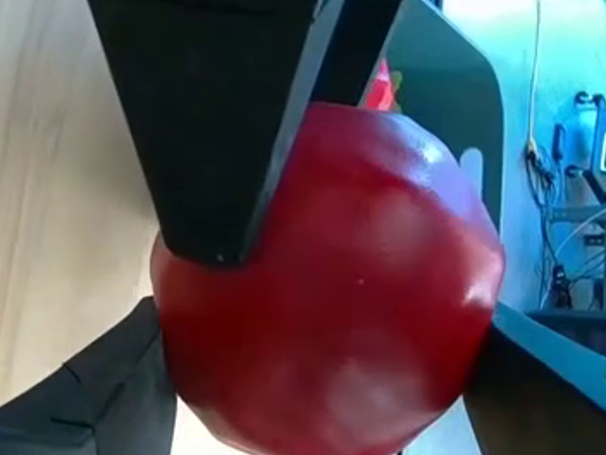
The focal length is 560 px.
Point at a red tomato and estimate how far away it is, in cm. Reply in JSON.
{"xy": [322, 338], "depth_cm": 8.2}
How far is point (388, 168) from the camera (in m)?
0.083
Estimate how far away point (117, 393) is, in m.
0.068
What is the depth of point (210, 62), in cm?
6.6
